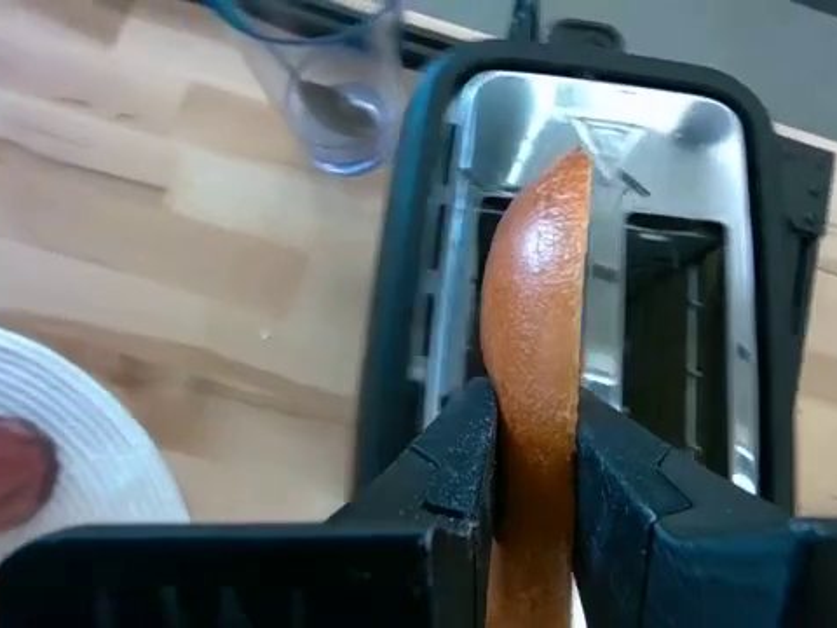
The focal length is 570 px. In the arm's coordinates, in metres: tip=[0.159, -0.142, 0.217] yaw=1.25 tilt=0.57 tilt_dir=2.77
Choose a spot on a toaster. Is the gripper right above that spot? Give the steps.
Toaster: pixel (431, 227)
Going straight down, the gripper lands at: (535, 414)
Gap right in the picture ≈ -0.023 m
Gap up in the picture ≈ 0.057 m
Picture right, in the arm's axes = (cos(yaw), sin(yaw)) = (cos(1.25), sin(1.25)) = (0.315, 0.949)
Picture up, in the arm's axes = (-sin(yaw), cos(yaw)) = (-0.949, 0.315)
Move = gap right * picture right + gap up * picture up = -0.023 * (0.315, 0.949) + 0.057 * (-0.949, 0.315) = (-0.061, -0.004) m
New position = tip + move = (0.159, -0.142) + (-0.061, -0.004) = (0.098, -0.146) m
Length of the move = sqrt((-0.061)^2 + (-0.004)^2) = 0.061 m
Lined up (within 0.02 m)? 0.061 >= 0.02, so no
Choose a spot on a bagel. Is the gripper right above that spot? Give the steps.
Bagel: pixel (544, 330)
Going straight down, the gripper lands at: (535, 414)
Gap right in the picture ≈ -0.001 m
Gap up in the picture ≈ 0.012 m
Picture right, in the arm's axes = (cos(yaw), sin(yaw)) = (cos(1.25), sin(1.25)) = (0.315, 0.949)
Picture up, in the arm's axes = (-sin(yaw), cos(yaw)) = (-0.949, 0.315)
Move = gap right * picture right + gap up * picture up = -0.001 * (0.315, 0.949) + 0.012 * (-0.949, 0.315) = (-0.012, 0.003) m
New position = tip + move = (0.159, -0.142) + (-0.012, 0.003) = (0.147, -0.139) m
Length of the move = sqrt((-0.012)^2 + 0.003^2) = 0.012 m
Lined up (within 0.02 m)? 0.012 < 0.02, so yes
